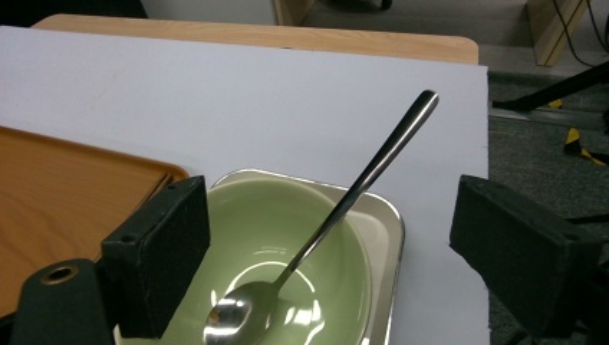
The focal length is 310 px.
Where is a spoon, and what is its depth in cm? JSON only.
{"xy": [237, 324], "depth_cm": 17.3}
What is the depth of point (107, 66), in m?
0.43
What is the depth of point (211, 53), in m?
0.41
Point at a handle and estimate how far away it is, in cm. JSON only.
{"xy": [424, 105], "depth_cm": 13.6}
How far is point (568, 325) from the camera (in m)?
0.07
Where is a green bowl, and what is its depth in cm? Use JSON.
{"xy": [267, 212], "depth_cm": 19.2}
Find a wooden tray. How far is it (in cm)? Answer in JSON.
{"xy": [75, 187], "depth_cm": 28.5}
